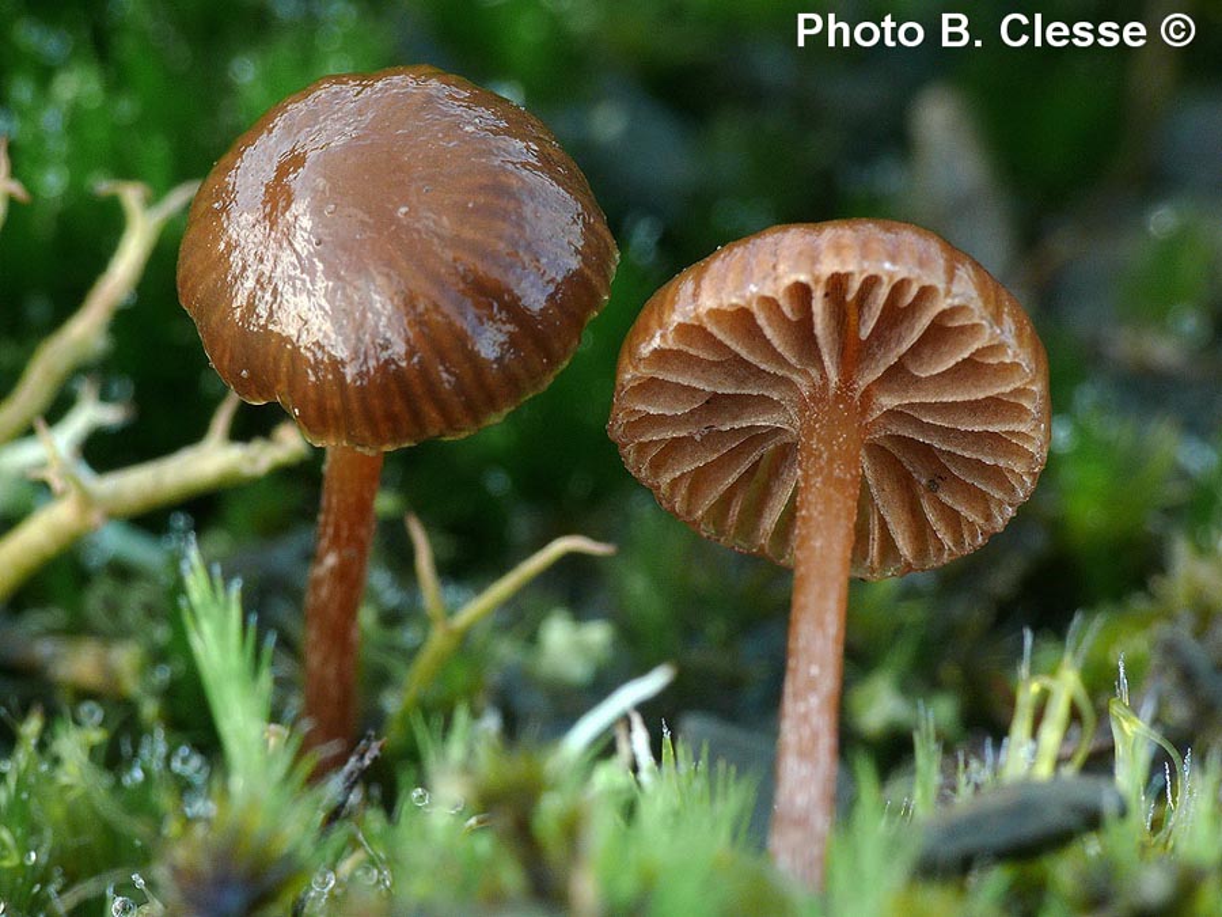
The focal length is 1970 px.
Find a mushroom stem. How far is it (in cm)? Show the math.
Position in the image: (818, 640)
Endpoints: (797, 876), (838, 387)
Size in the image = sqrt((838 - 797)**2 + (876 - 387)**2) = 491 px
Physical size ~ 1.4 cm
Distance = focal length * physical size / size in the image = 1970 * 1.4 / 491 = 5.6 cm
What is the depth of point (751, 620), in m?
0.074
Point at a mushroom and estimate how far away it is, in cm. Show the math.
Position in the image: (390, 295)
Endpoints: (308, 741), (439, 72)
Size in the image = sqrt((439 - 308)**2 + (741 - 72)**2) = 682 px
Physical size ~ 1.9 cm
Distance = focal length * physical size / size in the image = 1970 * 1.9 / 682 = 5.5 cm
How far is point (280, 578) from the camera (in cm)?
7.4
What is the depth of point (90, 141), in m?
0.077
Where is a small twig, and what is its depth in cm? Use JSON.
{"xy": [471, 617], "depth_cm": 6.4}
